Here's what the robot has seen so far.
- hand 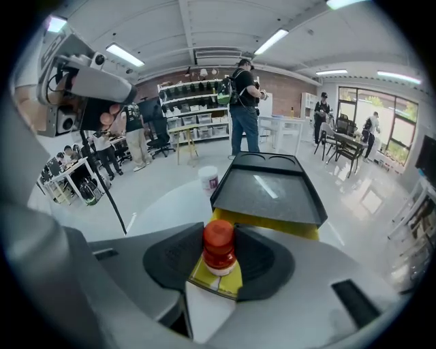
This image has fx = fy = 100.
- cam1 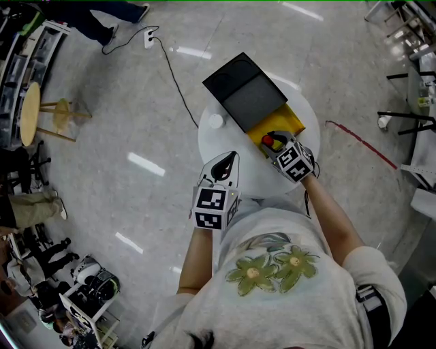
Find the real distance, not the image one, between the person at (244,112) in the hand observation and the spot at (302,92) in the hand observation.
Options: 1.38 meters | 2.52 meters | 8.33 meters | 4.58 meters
4.58 meters

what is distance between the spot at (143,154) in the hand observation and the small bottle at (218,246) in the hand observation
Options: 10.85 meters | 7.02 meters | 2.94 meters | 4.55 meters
2.94 meters

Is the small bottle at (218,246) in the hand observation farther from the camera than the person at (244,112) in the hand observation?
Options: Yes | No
No

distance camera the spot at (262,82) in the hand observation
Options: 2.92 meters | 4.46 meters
2.92 meters

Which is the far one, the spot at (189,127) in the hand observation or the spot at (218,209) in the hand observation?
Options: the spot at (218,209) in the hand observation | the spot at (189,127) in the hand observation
the spot at (189,127) in the hand observation

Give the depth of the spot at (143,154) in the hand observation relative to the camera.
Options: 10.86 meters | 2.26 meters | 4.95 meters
2.26 meters

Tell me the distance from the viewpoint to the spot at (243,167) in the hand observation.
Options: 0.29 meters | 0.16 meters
0.29 meters

